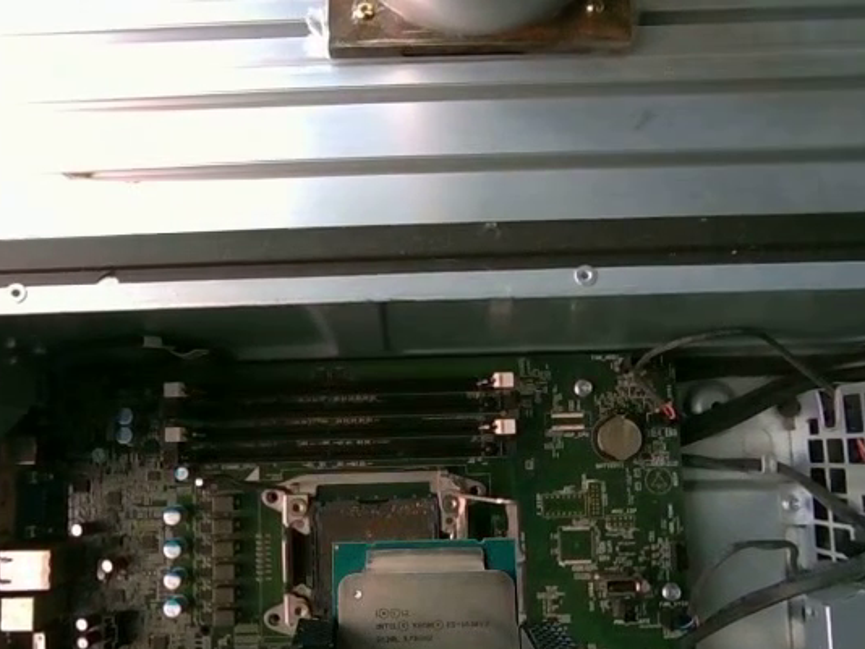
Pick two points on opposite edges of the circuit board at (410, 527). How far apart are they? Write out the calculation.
Real span ≈ 28.6 cm
Endpoints: (69, 518), (682, 535)
Span in pixels = √((682 − 69)² + (535 − 518)²) = 613 px
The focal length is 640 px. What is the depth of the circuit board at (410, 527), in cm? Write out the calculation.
Distance from the camera = focal length × real span ÷ span in pixels = 640 × 28.6 ÷ 613 = 29.9 cm
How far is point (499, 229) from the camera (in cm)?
15.3
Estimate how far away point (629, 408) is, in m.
0.30
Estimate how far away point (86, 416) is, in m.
0.30
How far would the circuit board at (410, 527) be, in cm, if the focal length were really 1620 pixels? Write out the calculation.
Distance from the camera = focal length × real span ÷ span in pixels = 1620 × 28.6 ÷ 613 = 75.6 cm
